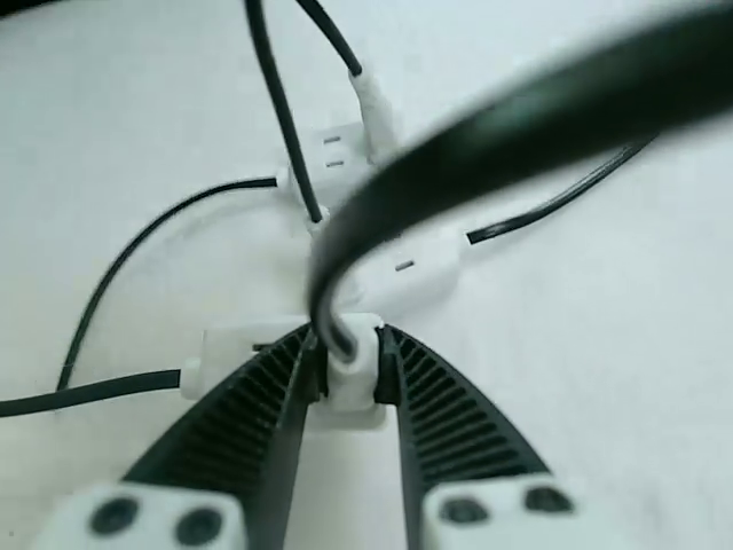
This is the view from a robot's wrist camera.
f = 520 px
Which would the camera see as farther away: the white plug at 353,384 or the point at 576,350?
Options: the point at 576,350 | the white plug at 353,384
the point at 576,350
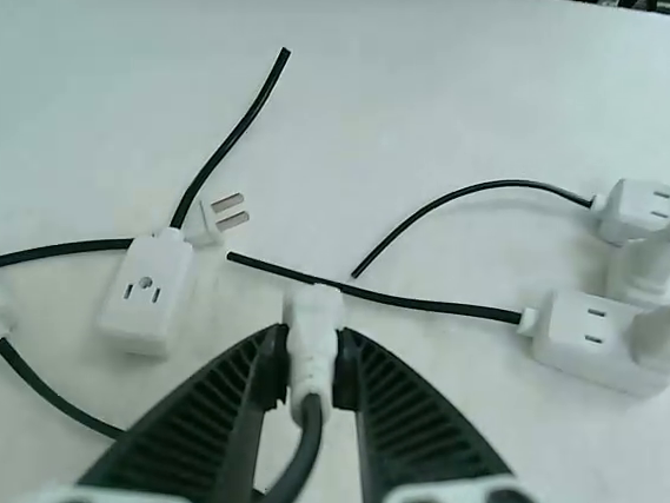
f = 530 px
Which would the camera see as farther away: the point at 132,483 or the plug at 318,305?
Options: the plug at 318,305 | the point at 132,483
the plug at 318,305
